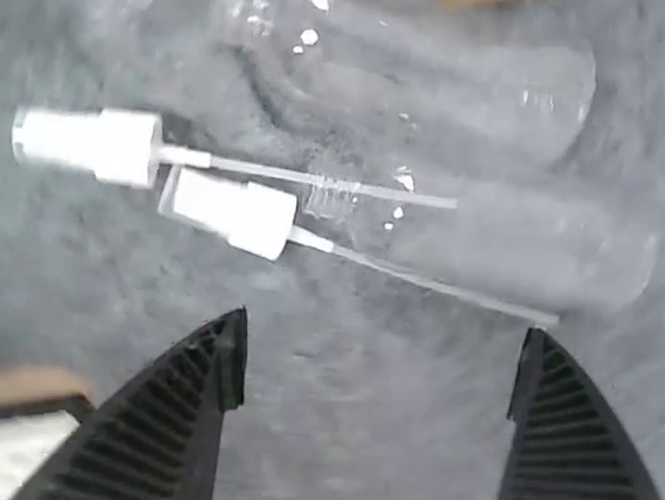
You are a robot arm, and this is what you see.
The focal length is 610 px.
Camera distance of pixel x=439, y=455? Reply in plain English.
The distance from the camera to pixel x=439, y=455 comes out to 25.3 centimetres.
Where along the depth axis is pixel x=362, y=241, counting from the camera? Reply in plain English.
Along the camera's viewing axis, pixel x=362, y=241 is 22.9 centimetres out.
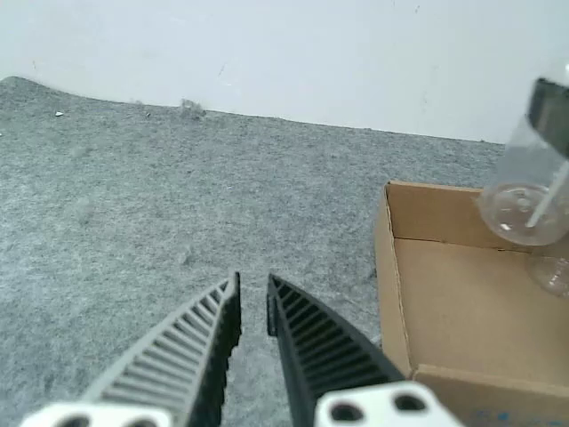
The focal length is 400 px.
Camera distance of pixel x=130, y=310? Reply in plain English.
The distance from the camera to pixel x=130, y=310 comes out to 27.4 centimetres.
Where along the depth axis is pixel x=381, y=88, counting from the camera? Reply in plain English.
Along the camera's viewing axis, pixel x=381, y=88 is 47.0 centimetres out.
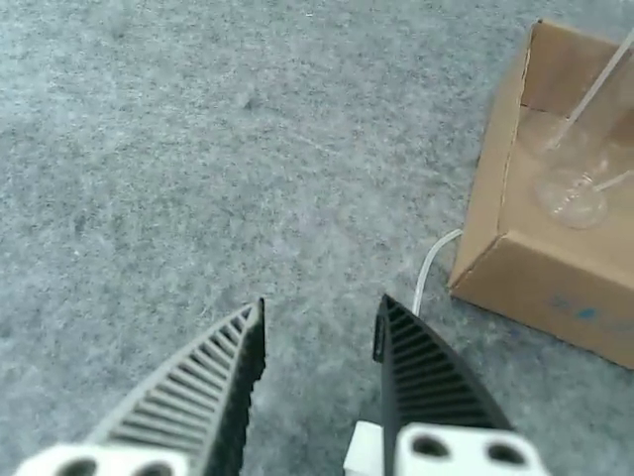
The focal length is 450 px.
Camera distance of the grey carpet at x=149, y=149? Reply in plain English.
The distance from the camera to the grey carpet at x=149, y=149 comes out to 22.1 centimetres.
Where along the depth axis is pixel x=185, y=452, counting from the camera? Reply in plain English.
Along the camera's viewing axis, pixel x=185, y=452 is 7.7 centimetres out.
